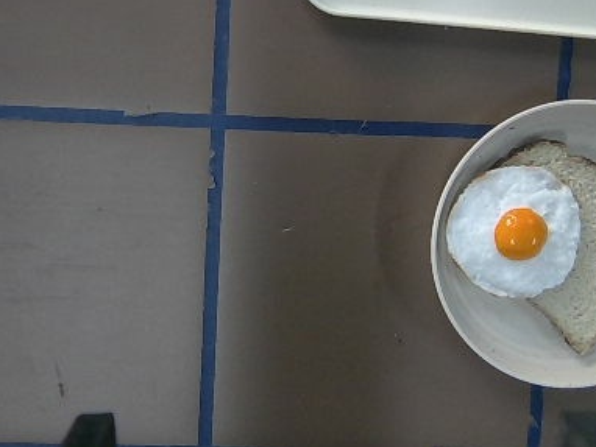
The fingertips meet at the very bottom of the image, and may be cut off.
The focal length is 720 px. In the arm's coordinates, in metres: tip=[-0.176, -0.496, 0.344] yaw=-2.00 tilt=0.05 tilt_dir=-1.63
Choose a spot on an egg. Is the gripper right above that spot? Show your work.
Egg: pixel (514, 223)
Spot straight below the gripper: (271, 209)
Gap right in the picture ≈ 0.161 m
Gap up in the picture ≈ -0.006 m
Picture right, in the arm's axes = (cos(yaw), sin(yaw)) = (cos(-2.00), sin(-2.00)) = (-0.416, -0.909)
Picture up, in the arm's axes = (-sin(yaw), cos(yaw)) = (0.909, -0.416)
Move = gap right × picture right + gap up × picture up = 0.161 × (-0.416, -0.909) + (-0.006) × (0.909, -0.416) = (-0.072, -0.144) m
Target = tip + move = (-0.176, -0.496) + (-0.072, -0.144) = (-0.248, -0.640) m
Length of the move = √((-0.072)² + (-0.144)²) = 0.161 m
Lined up (within 0.02 m)? 0.161 ≥ 0.02, so no
